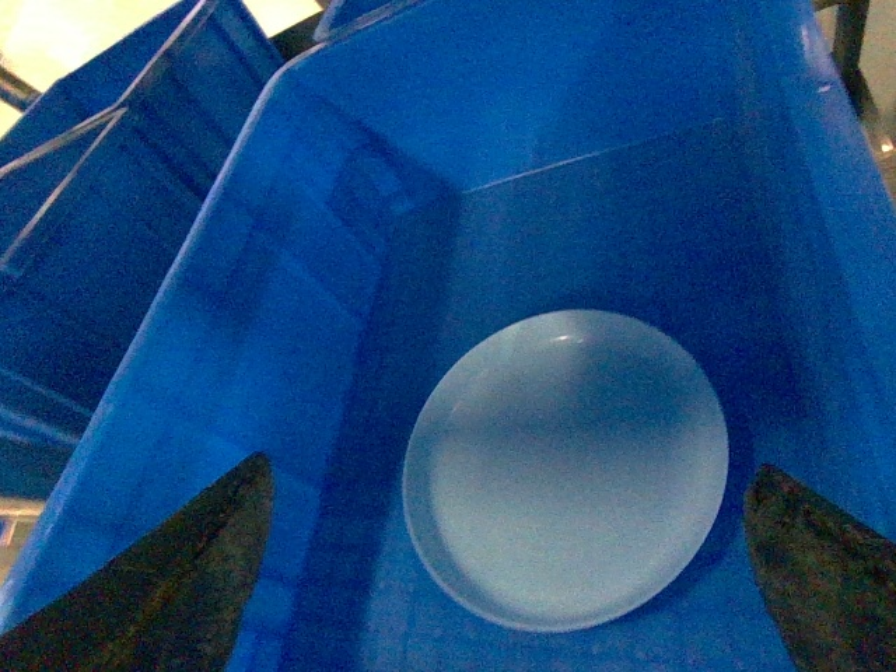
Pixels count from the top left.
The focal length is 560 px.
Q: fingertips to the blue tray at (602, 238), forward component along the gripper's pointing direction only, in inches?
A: 13 inches.
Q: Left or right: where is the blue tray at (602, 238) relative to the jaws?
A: Right.
